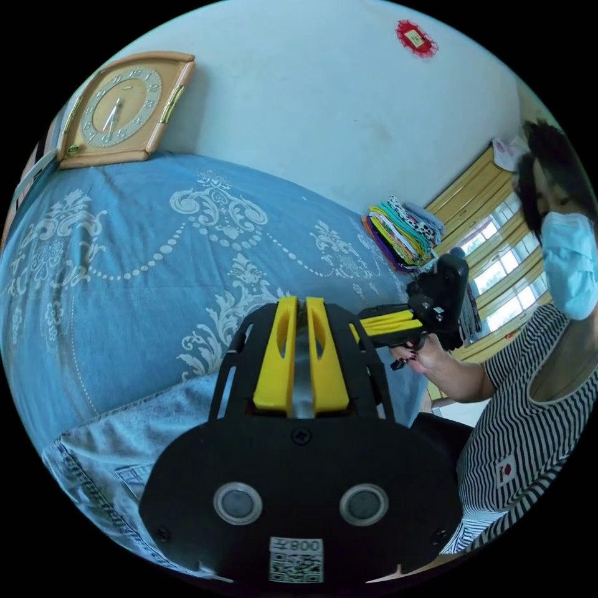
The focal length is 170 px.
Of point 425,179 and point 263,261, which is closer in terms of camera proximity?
point 263,261

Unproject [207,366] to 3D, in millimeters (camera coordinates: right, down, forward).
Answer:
(-143, 94, 234)

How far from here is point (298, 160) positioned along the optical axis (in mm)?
737

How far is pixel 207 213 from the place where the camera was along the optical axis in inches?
15.32

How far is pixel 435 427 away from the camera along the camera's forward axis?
40.6 centimetres

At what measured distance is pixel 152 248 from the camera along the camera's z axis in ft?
0.860

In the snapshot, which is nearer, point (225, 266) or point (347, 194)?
point (225, 266)

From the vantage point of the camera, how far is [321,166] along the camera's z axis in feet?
2.658

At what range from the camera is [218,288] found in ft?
1.027

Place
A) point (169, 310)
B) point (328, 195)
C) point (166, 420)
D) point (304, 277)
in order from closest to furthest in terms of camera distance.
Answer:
point (166, 420), point (169, 310), point (304, 277), point (328, 195)

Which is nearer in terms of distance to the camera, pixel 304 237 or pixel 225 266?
pixel 225 266

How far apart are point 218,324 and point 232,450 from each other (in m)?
0.266

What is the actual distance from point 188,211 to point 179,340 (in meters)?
0.335

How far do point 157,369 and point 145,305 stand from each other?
10.5cm

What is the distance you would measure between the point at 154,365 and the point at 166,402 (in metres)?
0.056

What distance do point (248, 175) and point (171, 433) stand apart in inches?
33.56

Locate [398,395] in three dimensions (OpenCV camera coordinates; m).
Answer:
(0.271, 0.255, 0.413)

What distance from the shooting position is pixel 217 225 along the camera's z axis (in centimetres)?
38.9

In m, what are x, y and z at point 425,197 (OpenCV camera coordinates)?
(1.269, -1.102, 1.338)

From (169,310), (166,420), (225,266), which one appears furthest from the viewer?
(225,266)

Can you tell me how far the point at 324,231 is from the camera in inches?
28.09

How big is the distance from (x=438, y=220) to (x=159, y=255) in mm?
1922

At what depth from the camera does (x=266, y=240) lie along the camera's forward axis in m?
0.469
